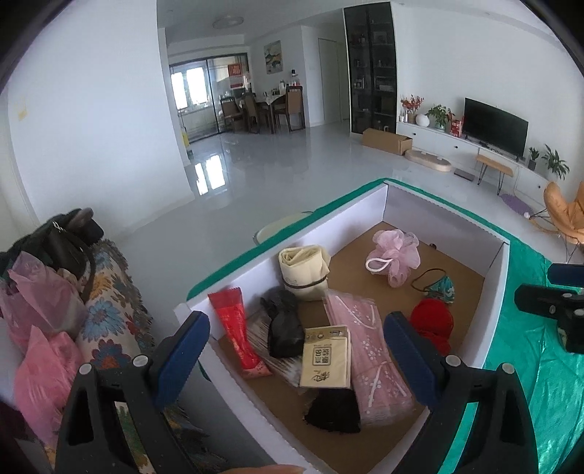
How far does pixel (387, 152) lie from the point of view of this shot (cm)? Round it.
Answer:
roughly 261 centimetres
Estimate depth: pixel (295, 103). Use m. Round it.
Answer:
roughly 3.49 metres
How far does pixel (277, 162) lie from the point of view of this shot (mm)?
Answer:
roughly 2511 millimetres
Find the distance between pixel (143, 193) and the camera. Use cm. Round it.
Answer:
roughly 155 centimetres
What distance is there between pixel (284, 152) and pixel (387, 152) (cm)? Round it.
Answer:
roughly 137 centimetres
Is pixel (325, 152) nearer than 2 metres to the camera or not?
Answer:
no
